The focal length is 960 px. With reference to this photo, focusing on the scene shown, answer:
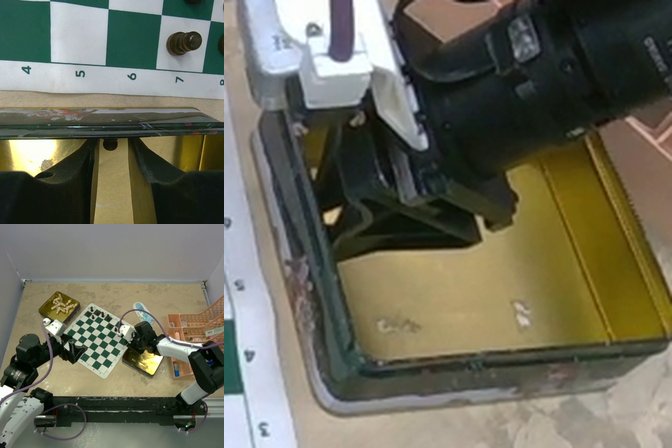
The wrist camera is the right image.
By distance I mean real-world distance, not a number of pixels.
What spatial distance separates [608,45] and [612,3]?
0.01 m

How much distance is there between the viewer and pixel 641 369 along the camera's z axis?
532 mm

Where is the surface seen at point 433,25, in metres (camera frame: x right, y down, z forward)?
(-0.012, -0.114, 0.588)

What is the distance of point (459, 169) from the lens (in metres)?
0.38

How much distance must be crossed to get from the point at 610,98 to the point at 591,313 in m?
0.18

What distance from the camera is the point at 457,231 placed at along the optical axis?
1.415 feet

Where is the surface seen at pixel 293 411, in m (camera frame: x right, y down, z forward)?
(-0.070, 0.085, 0.429)

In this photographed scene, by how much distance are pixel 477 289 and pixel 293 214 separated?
0.360ft

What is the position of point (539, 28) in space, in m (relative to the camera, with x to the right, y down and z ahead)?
(0.029, -0.068, 0.367)

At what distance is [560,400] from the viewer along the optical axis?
0.50 metres

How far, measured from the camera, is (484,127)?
0.38 meters

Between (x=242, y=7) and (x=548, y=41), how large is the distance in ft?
0.36

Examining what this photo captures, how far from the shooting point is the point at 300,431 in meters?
0.42

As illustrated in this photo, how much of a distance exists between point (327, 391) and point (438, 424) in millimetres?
62

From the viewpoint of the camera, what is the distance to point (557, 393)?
0.50 metres

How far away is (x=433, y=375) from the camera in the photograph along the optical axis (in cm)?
42.4

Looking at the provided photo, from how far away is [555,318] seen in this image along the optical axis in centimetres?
51.9
